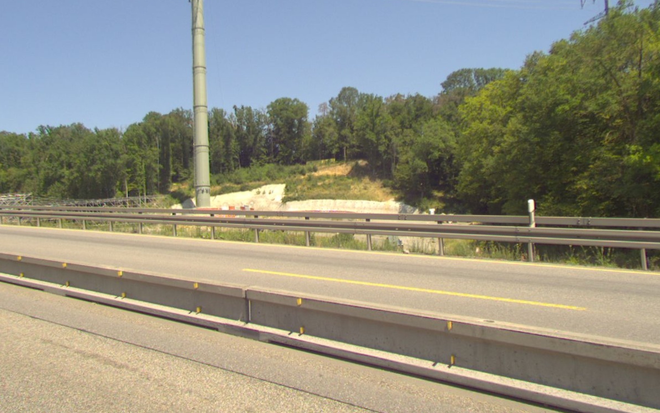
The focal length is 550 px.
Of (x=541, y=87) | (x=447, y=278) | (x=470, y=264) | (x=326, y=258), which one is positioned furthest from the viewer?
(x=541, y=87)

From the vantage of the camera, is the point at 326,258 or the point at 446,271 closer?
the point at 446,271

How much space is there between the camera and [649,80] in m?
49.0

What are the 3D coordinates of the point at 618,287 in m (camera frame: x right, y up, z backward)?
(4.12, -1.13, -8.40)

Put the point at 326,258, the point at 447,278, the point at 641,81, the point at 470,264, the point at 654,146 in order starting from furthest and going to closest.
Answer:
1. the point at 641,81
2. the point at 654,146
3. the point at 326,258
4. the point at 470,264
5. the point at 447,278

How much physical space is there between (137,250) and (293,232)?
14.0 ft

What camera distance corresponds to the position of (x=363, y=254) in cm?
1303

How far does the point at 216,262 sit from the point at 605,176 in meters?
60.3

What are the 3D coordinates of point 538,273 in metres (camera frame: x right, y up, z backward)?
(3.61, -1.13, -10.06)

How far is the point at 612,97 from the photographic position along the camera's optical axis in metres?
51.7

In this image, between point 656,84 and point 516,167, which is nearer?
point 656,84

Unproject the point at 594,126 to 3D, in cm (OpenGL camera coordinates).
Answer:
(2575, 764, -5636)

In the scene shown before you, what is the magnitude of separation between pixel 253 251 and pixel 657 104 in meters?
57.1

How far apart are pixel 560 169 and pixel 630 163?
8093 millimetres

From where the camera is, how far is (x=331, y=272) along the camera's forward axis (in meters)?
10.3

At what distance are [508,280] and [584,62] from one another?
5046 centimetres

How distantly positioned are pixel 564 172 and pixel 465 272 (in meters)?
50.7

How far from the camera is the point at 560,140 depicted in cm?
5709

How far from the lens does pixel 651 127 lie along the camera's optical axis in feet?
180

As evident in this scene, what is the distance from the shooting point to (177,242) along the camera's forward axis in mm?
16812

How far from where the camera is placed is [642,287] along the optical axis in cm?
859

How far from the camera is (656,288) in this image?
843 centimetres
